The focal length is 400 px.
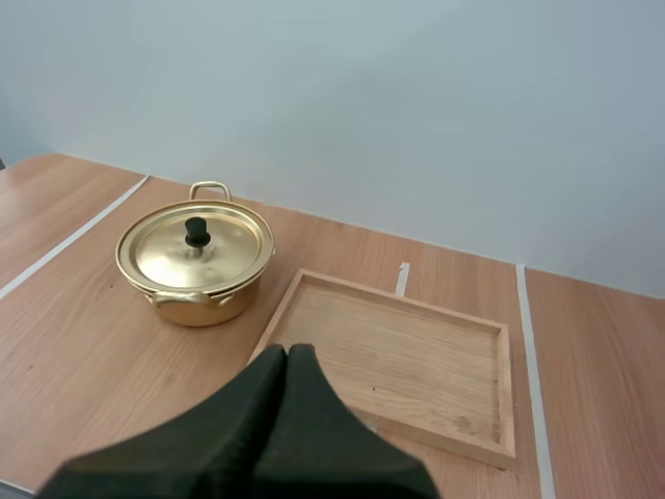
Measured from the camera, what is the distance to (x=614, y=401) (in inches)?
16.94

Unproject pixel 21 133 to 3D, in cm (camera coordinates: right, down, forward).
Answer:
(-54.8, -21.0, 69.7)

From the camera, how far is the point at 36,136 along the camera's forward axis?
693 millimetres

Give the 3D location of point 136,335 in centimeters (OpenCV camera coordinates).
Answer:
(-21.7, 9.0, 43.8)

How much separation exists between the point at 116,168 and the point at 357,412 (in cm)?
57.8

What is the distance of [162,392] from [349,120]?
386mm

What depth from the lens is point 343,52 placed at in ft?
1.554

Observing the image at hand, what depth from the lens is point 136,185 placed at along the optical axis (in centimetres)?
65.2

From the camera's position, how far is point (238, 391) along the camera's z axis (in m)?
0.084

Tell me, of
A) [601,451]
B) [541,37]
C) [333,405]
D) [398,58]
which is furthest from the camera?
[398,58]

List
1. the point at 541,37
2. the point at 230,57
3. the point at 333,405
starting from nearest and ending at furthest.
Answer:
the point at 333,405
the point at 541,37
the point at 230,57

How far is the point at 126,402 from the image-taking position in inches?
14.99

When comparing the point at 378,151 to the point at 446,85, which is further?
the point at 378,151

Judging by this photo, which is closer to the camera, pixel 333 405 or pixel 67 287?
pixel 333 405

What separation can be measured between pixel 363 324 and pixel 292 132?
0.924 feet

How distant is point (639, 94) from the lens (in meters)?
0.422

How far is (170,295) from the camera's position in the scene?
1.229ft

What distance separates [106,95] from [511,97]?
1.863 ft

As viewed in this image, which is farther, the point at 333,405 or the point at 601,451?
the point at 601,451

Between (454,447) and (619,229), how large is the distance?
14.48 inches

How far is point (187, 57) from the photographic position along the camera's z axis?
529mm

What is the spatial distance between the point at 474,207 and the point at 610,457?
12.61 inches

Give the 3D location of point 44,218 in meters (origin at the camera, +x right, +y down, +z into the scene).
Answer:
(-0.414, -0.049, 0.568)
